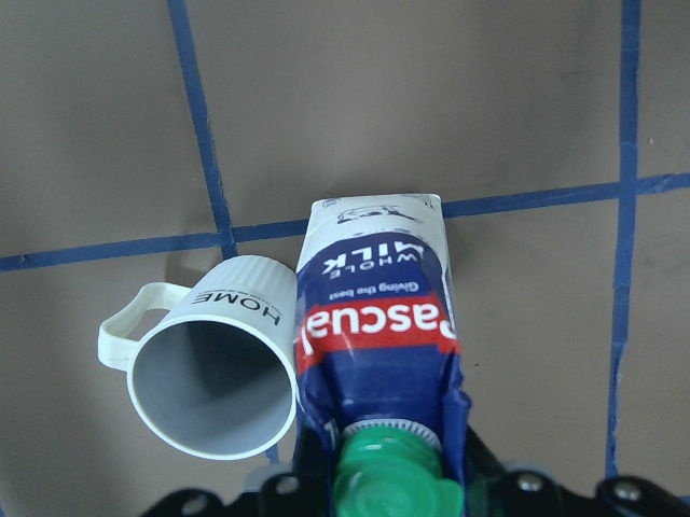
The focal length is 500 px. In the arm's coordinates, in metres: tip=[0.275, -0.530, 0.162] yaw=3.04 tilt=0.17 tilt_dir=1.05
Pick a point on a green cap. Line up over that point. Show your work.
Green cap: pixel (389, 469)
Where the gripper would land: (382, 280)
Gap right in the image ~ 0.001 m
Gap up in the image ~ 0.015 m (measured parallel to the ground, though from here the point appears below the landing spot)
Image right, in the arm's axes = (cos(yaw), sin(yaw)) = (cos(3.04), sin(3.04)) = (-0.995, 0.101)
Image up, in the arm's axes = (-sin(yaw), cos(yaw)) = (-0.101, -0.995)
Move = gap right * image right + gap up * image up = 0.001 * (-0.995, 0.101) + 0.015 * (-0.101, -0.995) = (-0.003, -0.015) m
New position = tip + move = (0.275, -0.530) + (-0.003, -0.015) = (0.272, -0.545) m
Length of the move = sqrt((-0.003)**2 + (-0.015)**2) = 0.015 m
Lined up before the move (within 0.02 m)? 0.015 < 0.02, so yes
